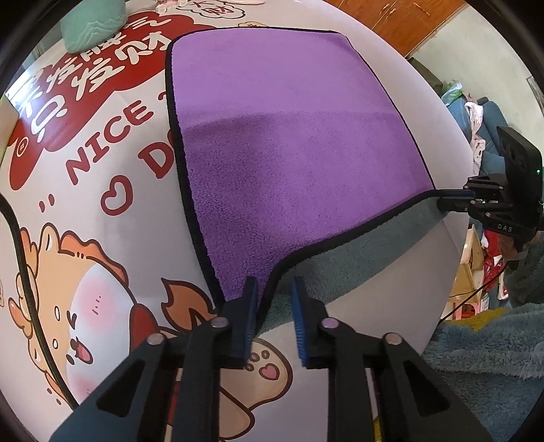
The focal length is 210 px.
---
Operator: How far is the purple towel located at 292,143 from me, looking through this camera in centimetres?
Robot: 16.3
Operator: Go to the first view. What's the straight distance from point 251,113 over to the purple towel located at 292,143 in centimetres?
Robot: 4.4
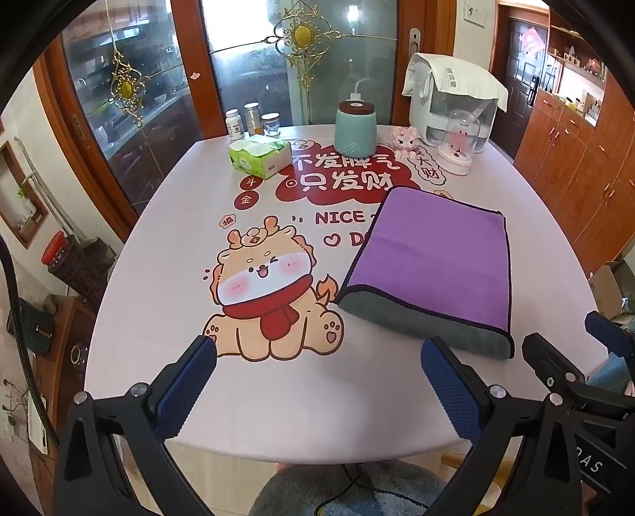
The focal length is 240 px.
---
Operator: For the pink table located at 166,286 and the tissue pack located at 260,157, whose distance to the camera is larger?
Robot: tissue pack
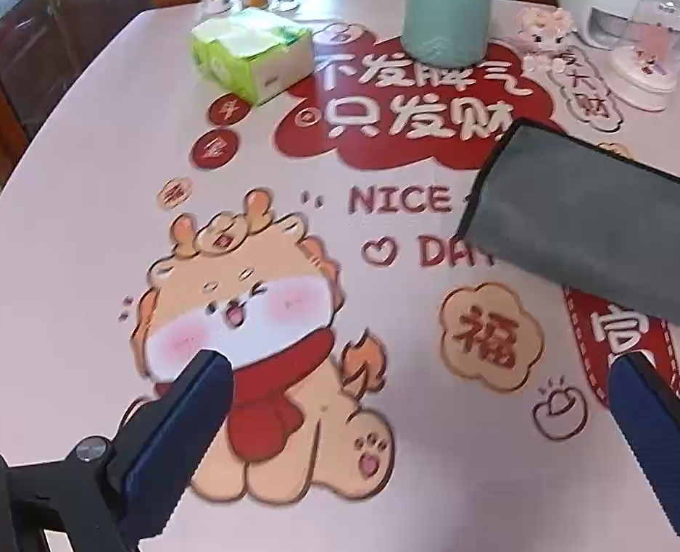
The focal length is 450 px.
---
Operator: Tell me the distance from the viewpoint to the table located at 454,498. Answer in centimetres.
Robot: 26.6
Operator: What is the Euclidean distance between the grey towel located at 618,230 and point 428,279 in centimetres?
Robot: 18.7
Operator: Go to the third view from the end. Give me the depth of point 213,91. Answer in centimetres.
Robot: 15.2
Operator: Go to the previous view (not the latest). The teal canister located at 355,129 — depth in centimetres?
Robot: 51.2
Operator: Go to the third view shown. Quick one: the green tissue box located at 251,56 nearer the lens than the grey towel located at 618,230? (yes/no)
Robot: no
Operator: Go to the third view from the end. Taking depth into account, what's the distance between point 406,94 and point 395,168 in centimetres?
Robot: 21.8
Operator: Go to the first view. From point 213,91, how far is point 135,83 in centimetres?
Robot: 8.9
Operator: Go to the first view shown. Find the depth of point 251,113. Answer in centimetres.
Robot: 15.8
